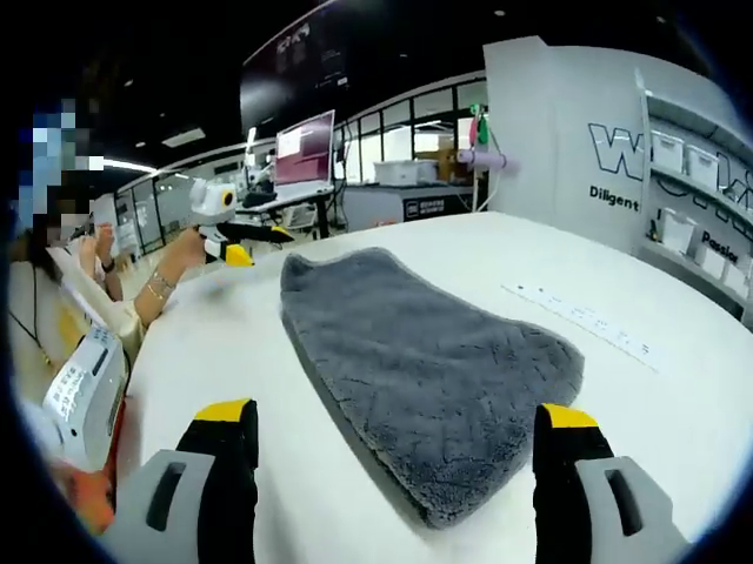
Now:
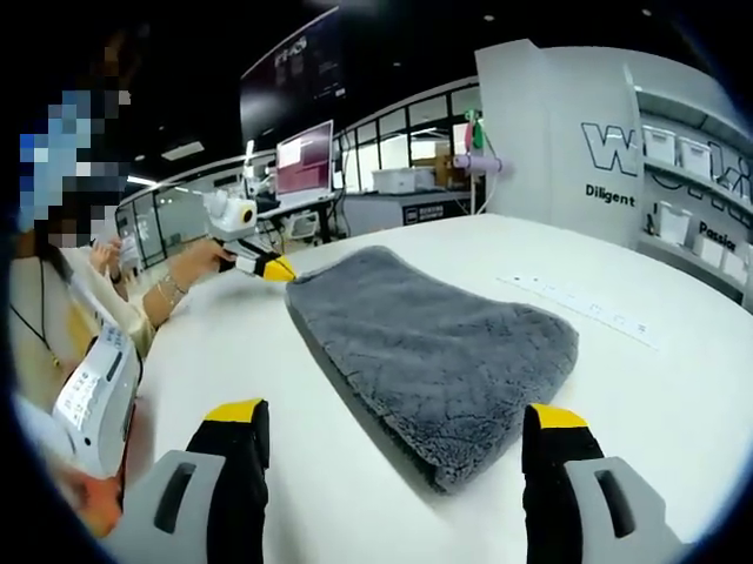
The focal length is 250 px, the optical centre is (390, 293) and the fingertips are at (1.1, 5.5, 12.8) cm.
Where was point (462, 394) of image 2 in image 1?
[462, 432]
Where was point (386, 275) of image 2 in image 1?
[384, 281]
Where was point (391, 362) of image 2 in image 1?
[386, 390]
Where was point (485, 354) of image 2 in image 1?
[488, 383]
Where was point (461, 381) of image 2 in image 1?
[460, 416]
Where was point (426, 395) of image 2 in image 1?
[423, 431]
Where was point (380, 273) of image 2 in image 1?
[378, 278]
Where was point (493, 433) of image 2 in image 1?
[491, 476]
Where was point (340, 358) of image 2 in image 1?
[332, 381]
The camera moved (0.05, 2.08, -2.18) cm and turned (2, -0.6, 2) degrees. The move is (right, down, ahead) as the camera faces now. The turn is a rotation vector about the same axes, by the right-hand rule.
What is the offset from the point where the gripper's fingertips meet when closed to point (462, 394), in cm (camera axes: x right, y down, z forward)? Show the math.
Same point in image 1: (462, 432)
Lens distortion: too large to triangulate
Depth ≈ 14.3 cm
Right of the camera ≈ 4.5 cm
Down from the camera ≈ 6.3 cm
From the fingertips = (right, down, depth) − fingertips = (4.5, 6.3, 14.3) − (1.1, 5.5, 12.8) = (3.4, 0.8, 1.5) cm
Would closing now pinch that exact spot? no
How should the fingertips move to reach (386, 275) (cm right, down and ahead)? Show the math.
Same point in image 1: (384, 281)
Lens distortion: small
Without the rotation = (384, 281) rotated by (-2, 0.6, -2) degrees = (386, 290)
Shift in y = 290 − 275 = 15 px
Pixels from centre = 290 − 293 = -3 px
Depth = (focal length × move down − pixels from centre × move ahead) / shift = (250 × 2.08 − (-3) × (-2.18)) / 15 = (520 − 6.54) / 15 = 513.46 / 15 = 34.2 cm
Right of the camera = (x − centre x) × depth / focal length = (386 − 390) × 34.2 / 250 = -0.5 cm
Down from the camera = (y − centre y) × depth / focal length = (275 − 293) × 34.2 / 250 = -2.5 cm
From the fingertips = (right, down, depth) − fingertips = (-0.5, -2.5, 34.2) − (1.1, 5.5, 12.8) = (-1.6, -8.0, 21.4) cm
Would closing now pinch that exact spot? no
